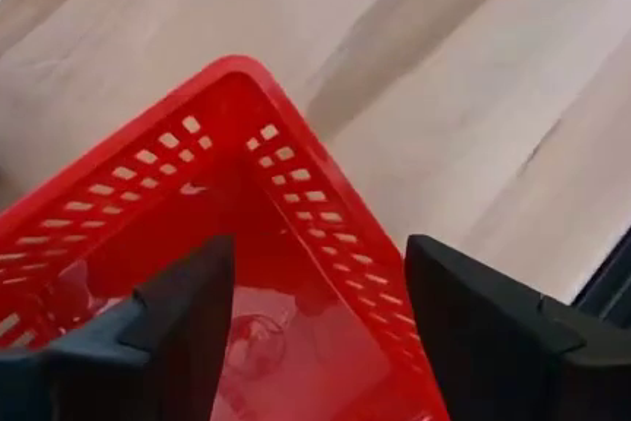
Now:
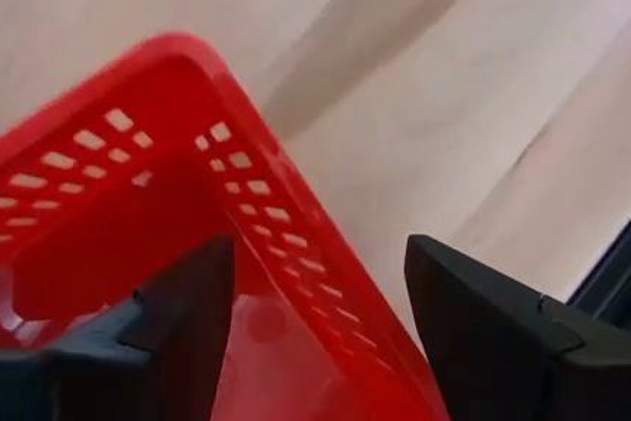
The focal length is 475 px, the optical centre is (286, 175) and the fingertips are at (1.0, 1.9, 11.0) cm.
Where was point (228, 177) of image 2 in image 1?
[276, 177]
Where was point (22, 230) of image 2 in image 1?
[95, 229]
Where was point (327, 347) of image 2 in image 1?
[374, 334]
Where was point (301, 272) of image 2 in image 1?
[346, 259]
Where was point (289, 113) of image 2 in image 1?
[328, 115]
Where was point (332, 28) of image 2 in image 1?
[362, 42]
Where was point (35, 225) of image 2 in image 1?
[107, 225]
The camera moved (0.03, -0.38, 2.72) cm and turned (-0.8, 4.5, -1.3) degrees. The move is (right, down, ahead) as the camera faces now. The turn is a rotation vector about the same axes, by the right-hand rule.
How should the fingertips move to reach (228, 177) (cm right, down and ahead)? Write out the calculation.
Same point in image 1: (276, 177)
Lens distortion: small, but the shift is too small to rely on once the turn is undone
Estimated depth ≈ 12.9 cm
Right of the camera = (x − centre x) × depth / focal length = (228 − 286) × 12.9 / 475 = -1.6 cm
Down from the camera = (y − centre y) × depth / focal length = (177 − 175) × 12.9 / 475 = 0.1 cm
Offset = (right, down, depth) − fingertips = (-1.6, 0.1, 12.9) − (1.0, 1.9, 11.0) = (-2.6, -1.8, 1.9) cm
Would closing now pinch that exact spot? no
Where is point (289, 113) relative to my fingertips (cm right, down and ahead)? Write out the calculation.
Same point in image 1: (328, 115)
Lens distortion: small
With the camera's turn undone = (328, 115) rotated by (0.8, -4.5, 1.3) degrees = (292, 109)
Disparity in y = 109 − 113 = -4 px, too small to triangulate
Estimated depth ≈ 15.5 cm
Right of the camera = (x − centre x) × depth / focal length = (289 − 286) × 15.5 / 475 = 0.1 cm
Down from the camera = (y − centre y) × depth / focal length = (113 − 175) × 15.5 / 475 = -2.0 cm
Offset = (right, down, depth) − fingertips = (0.1, -2.0, 15.5) − (1.0, 1.9, 11.0) = (-0.9, -3.9, 4.5) cm
Would closing now pinch that exact spot? no
